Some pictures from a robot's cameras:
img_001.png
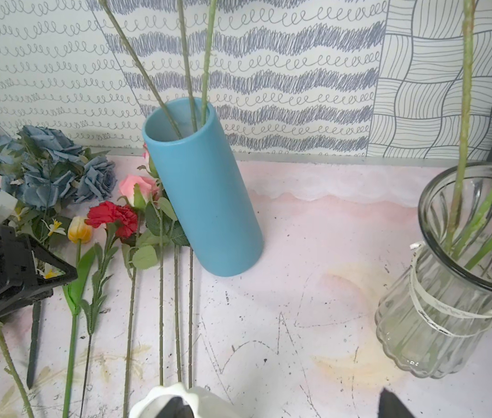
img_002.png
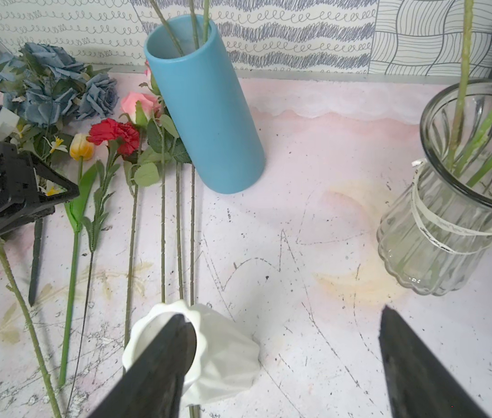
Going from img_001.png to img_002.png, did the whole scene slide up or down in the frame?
Up
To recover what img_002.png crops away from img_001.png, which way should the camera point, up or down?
Up
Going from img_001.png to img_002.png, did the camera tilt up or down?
Down
